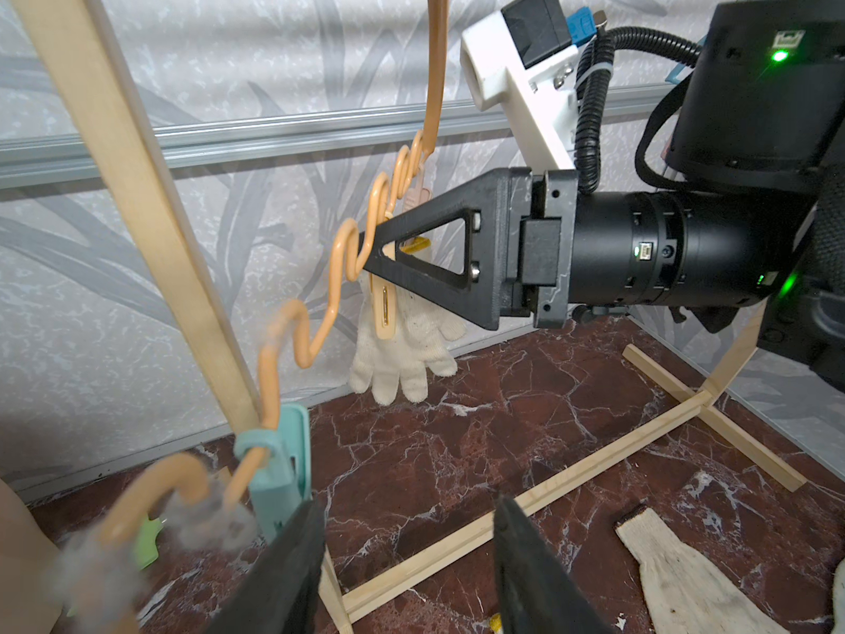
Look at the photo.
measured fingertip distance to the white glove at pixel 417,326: 0.125 meters.
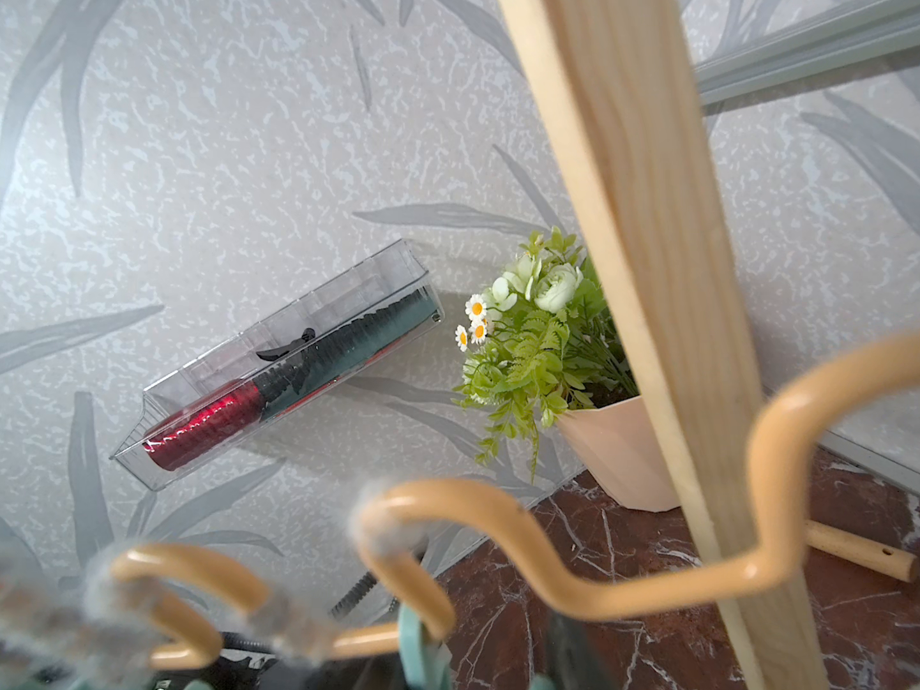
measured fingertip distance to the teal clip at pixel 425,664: 0.020 meters.
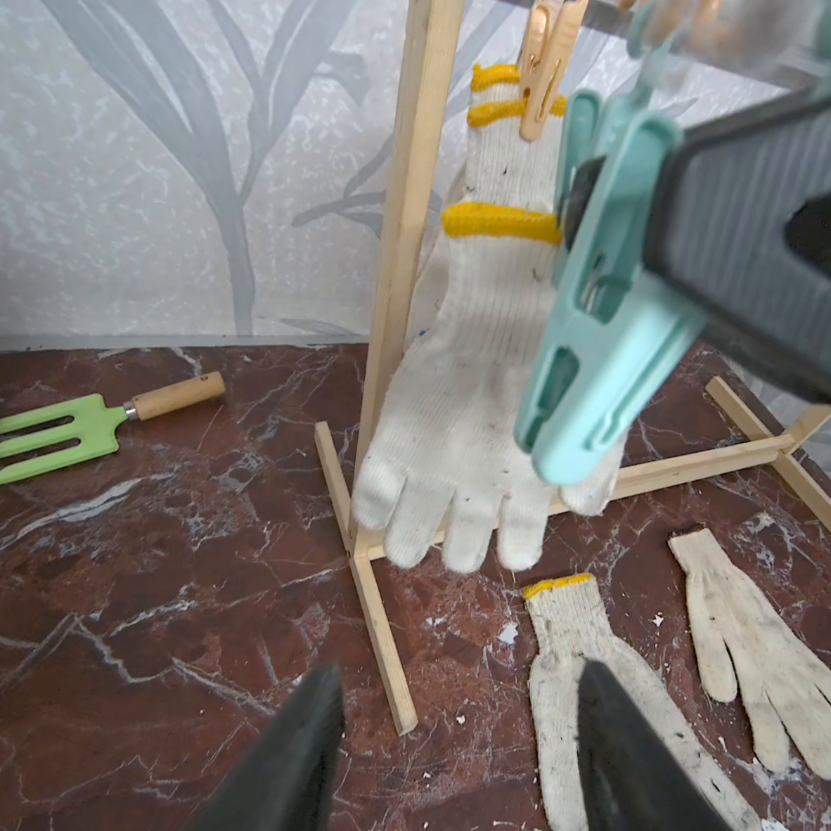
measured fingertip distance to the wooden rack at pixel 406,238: 0.173 meters.
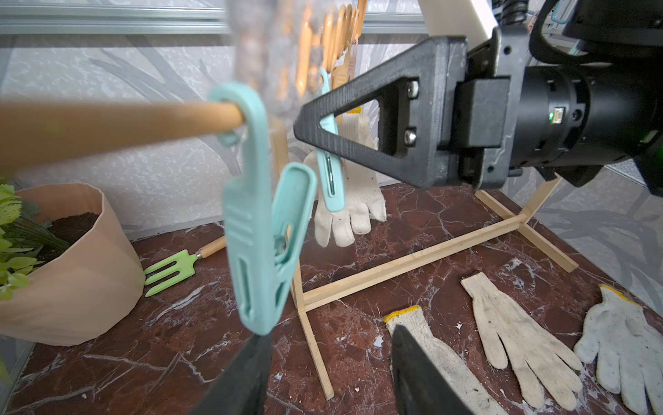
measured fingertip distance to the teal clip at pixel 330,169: 0.085 meters.
